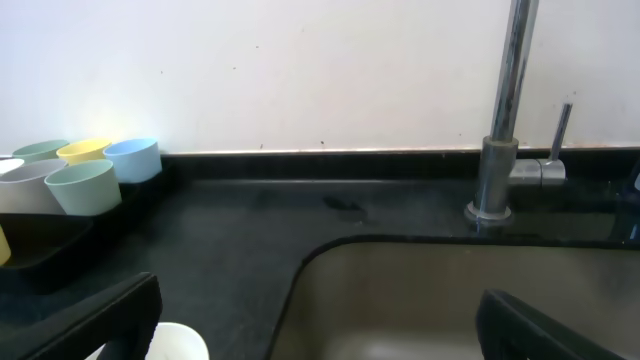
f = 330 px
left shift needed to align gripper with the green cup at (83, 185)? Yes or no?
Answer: Yes.
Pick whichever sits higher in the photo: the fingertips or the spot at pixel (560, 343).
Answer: The fingertips.
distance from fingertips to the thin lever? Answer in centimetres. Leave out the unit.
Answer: 38.5
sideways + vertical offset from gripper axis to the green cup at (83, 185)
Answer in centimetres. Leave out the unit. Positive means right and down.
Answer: (-29.0, 11.2)
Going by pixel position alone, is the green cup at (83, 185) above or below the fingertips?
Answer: Above.
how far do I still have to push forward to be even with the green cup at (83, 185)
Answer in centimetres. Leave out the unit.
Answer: 27.0
